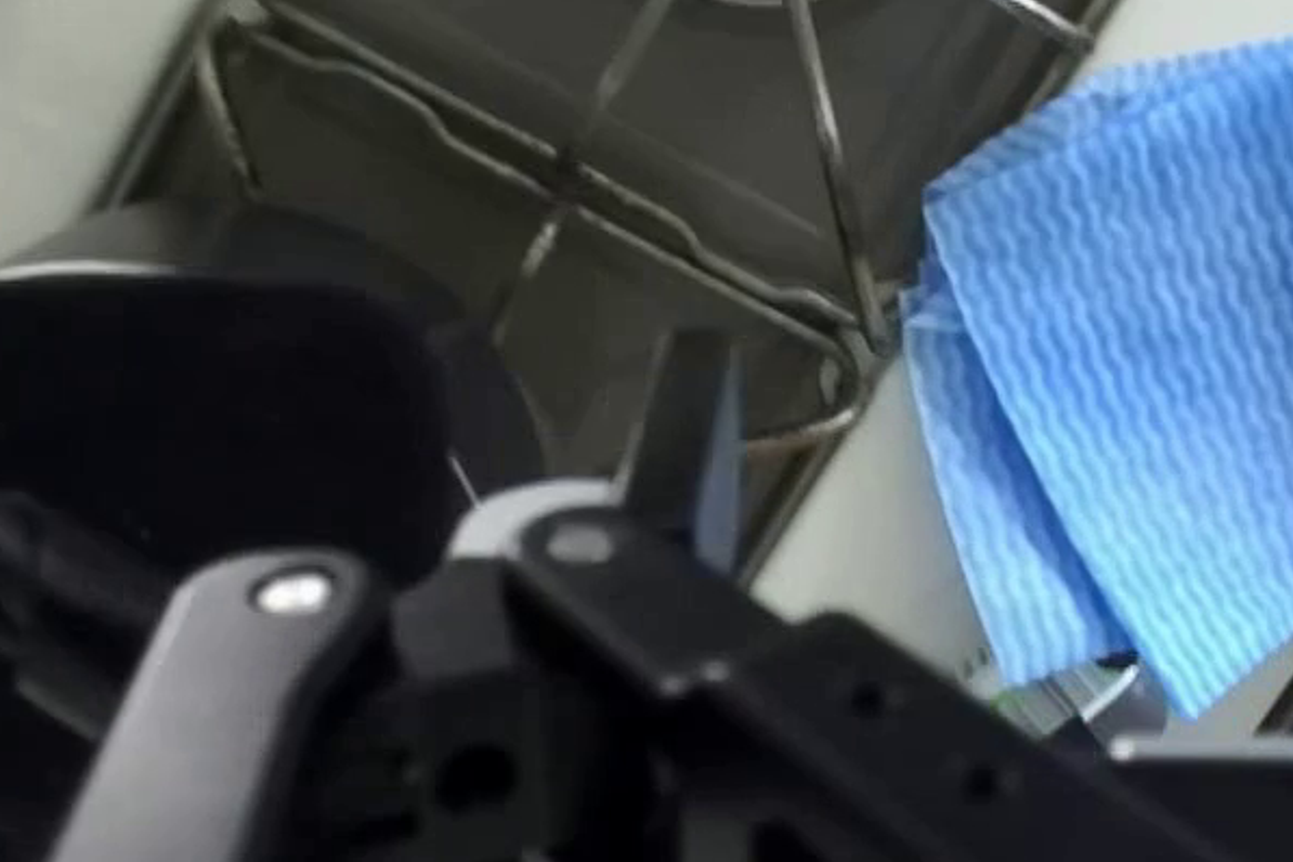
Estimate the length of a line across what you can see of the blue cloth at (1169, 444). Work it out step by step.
Physical span ≈ 18.0 cm
Endpoints: (1091, 79), (1222, 691)
Apparent span = √((1222 - 1091)² + (691 - 79)²) = 626 px
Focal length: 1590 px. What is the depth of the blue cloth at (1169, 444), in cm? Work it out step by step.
Depth = focal length · physical span / apparent span = 1590 · 18.0 / 626 = 45.7 cm
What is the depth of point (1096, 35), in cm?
46.0
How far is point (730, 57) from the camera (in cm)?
46.1
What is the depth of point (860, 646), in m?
0.096
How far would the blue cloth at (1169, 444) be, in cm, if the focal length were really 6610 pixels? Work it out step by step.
Depth = focal length · physical span / apparent span = 6610 · 18.0 / 626 = 190.1 cm
